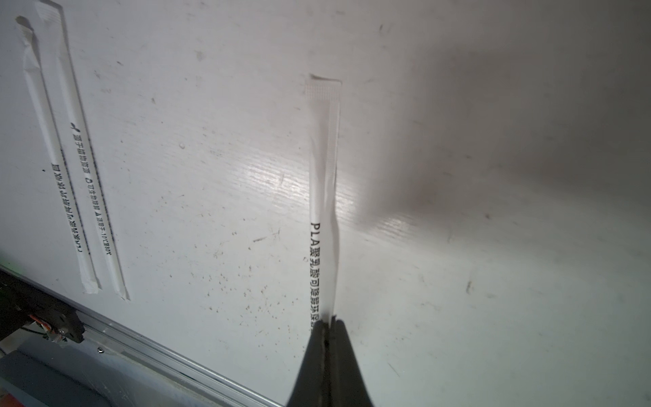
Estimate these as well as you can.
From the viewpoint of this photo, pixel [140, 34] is eleven centimetres away.
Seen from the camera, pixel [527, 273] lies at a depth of eleven centimetres.
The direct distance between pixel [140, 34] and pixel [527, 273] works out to twenty-one centimetres.
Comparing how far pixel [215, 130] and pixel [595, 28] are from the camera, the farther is pixel [215, 130].
